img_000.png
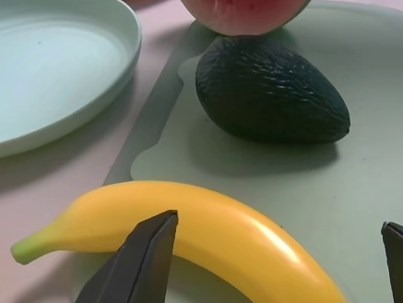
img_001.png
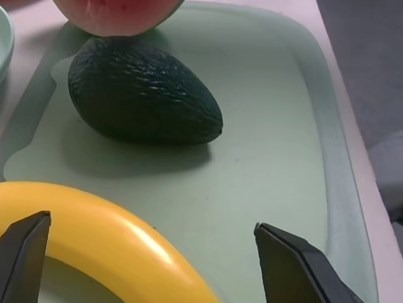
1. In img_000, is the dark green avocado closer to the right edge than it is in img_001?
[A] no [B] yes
B
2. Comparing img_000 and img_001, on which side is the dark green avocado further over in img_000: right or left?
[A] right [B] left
A
